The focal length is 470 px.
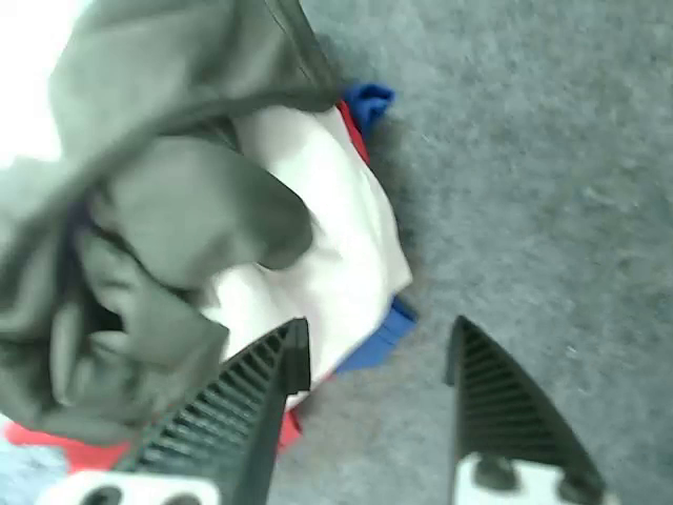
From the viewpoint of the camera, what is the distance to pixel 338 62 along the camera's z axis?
0.27 metres

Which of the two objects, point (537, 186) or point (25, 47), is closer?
point (537, 186)

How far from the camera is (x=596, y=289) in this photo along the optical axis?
25.6 centimetres

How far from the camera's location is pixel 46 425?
0.645 ft

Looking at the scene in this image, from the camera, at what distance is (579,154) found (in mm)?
255

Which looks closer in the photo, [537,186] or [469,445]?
[469,445]

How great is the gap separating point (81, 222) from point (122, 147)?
0.04 metres

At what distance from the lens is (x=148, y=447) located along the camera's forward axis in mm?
85

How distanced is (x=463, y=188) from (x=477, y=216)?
1.7cm

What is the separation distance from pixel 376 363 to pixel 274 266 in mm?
111

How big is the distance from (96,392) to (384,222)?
138 millimetres

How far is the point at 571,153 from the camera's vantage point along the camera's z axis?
0.26 m

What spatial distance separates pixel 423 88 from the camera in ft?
0.87

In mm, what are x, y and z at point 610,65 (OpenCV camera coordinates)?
(146, -99, 251)

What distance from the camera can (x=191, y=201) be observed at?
0.17 m

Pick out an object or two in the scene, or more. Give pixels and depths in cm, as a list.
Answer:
- white shirt [337,242]: 20.8 cm
- blue shirt [368,103]: 24.5 cm

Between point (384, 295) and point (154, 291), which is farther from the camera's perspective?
point (384, 295)

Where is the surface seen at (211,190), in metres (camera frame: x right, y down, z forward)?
(-0.043, -0.022, 0.166)
